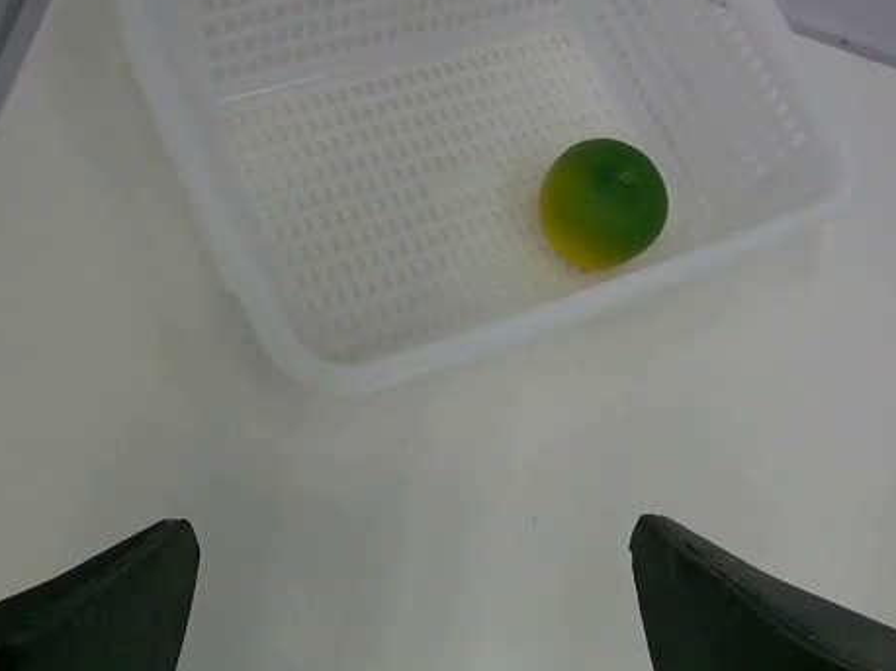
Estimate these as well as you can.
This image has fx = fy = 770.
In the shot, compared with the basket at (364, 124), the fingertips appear lower.
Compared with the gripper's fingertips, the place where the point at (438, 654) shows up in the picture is lower.
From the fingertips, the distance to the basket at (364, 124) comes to 0.392 metres.
